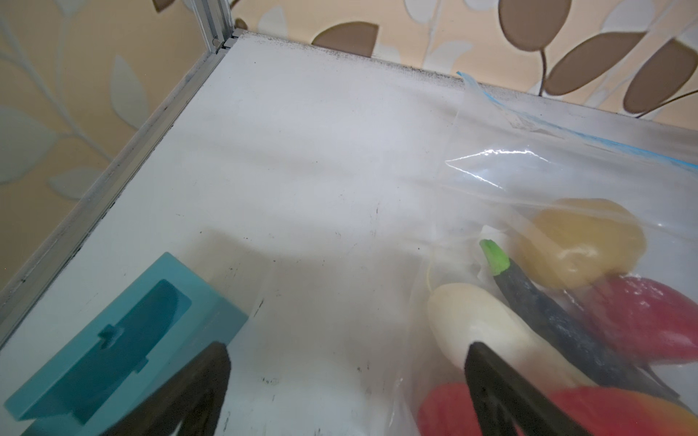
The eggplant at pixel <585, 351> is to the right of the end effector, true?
yes
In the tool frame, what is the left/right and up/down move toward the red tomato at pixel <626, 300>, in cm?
right: 19.2 centimetres and down: 3.4 centimetres
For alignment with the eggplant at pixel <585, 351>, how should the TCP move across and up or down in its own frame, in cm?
right: 15.5 centimetres and down: 5.5 centimetres
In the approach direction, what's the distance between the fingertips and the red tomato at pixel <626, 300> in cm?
6.1 centimetres
